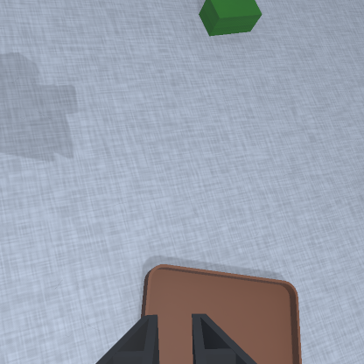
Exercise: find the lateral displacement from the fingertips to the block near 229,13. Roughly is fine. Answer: right 5 centimetres
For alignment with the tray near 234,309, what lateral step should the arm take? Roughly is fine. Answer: right 4 centimetres
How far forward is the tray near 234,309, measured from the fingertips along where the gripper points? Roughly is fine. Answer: 18 centimetres
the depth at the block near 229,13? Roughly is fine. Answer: 37 centimetres
